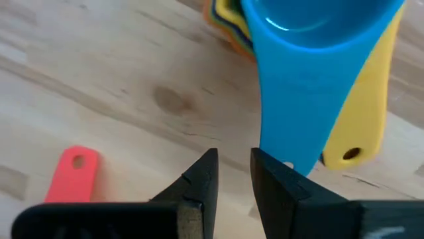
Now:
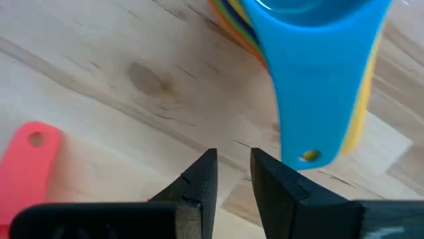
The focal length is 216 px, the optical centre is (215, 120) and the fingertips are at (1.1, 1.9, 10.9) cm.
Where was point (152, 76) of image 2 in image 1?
[174, 96]
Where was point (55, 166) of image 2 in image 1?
[95, 185]
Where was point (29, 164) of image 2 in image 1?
[74, 184]
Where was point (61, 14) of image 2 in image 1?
[93, 49]
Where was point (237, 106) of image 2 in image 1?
[257, 118]
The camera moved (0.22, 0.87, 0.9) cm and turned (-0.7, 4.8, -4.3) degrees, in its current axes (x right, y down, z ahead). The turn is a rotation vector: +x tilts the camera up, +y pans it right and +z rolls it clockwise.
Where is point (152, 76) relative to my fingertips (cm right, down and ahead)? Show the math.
Same point in image 1: (174, 96)
Lens distortion: small, but the parallax is too slight for a reliable depth
Depth by eye ≈ 15.1 cm
Right of the camera = (x - centre x) · depth / focal length = (152 - 215) · 15.1 / 216 = -4.4 cm
Down from the camera = (y - centre y) · depth / focal length = (76 - 120) · 15.1 / 216 = -3.1 cm
Offset = (right, down, depth) - fingertips = (-4.4, -3.1, 15.1) - (1.1, 1.9, 10.9) = (-5.5, -5.0, 4.2) cm
If I closed now, would that point be between the fingertips? no
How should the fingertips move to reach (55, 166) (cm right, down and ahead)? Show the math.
Same point in image 1: (95, 185)
Lens distortion: small
With the camera's turn undone = (95, 185) rotated by (0.7, -4.8, 4.3) degrees = (66, 175)
Disparity in x = 66 - 55 = 11 px
Pixels from centre = 66 - 215 = -149 px
Depth = (focal length · move right - pixels from centre · move ahead) / disparity = (216 · 0.22 - (-149) · 0.9) / 11 = (47.52 - (-134.1)) / 11 = 181.62 / 11 = 16.5 cm
Right of the camera ≈ -12.5 cm
Down from the camera ≈ 3.6 cm
Offset = (right, down, depth) - fingertips = (-12.5, 3.6, 16.5) - (1.1, 1.9, 10.9) = (-13.6, 1.7, 5.6) cm
If I closed now, would that point be between the fingertips? no
